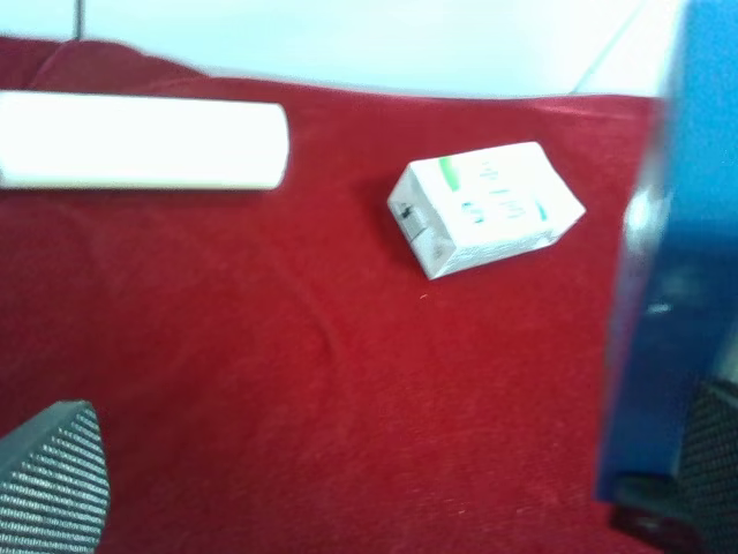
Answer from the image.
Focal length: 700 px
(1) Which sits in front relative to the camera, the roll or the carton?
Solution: the roll
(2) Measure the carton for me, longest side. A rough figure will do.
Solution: 115 mm
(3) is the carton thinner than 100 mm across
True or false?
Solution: true
